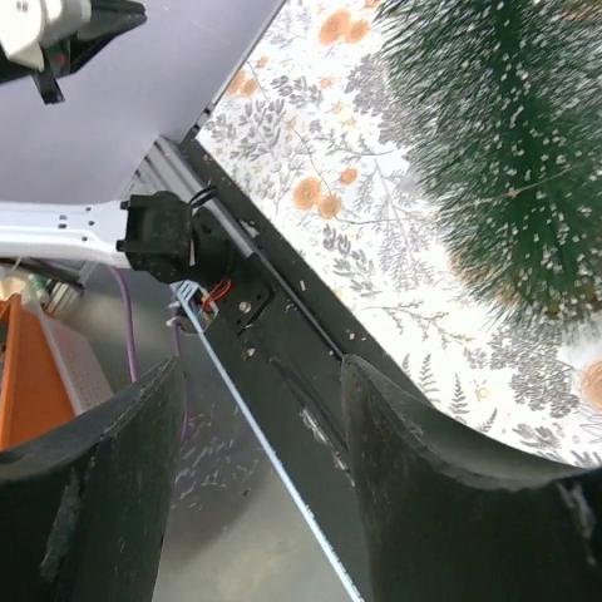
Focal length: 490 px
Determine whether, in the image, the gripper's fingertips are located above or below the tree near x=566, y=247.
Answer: below
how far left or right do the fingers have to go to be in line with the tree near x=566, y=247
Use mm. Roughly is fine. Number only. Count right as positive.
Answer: 240
